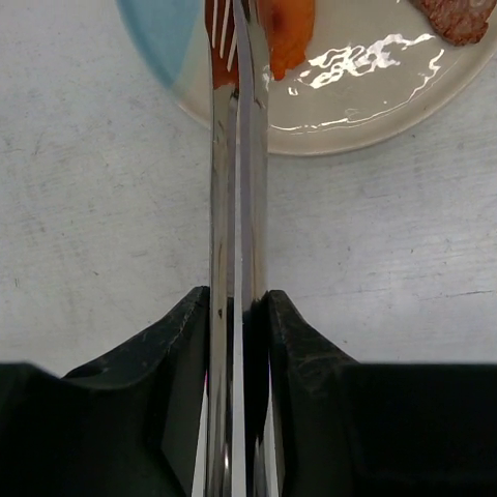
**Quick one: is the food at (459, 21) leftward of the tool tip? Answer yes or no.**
no

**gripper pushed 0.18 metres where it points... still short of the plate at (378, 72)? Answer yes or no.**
no

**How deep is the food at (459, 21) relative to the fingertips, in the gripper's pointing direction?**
approx. 0.117 metres

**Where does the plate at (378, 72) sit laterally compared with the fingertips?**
right 0.067 metres

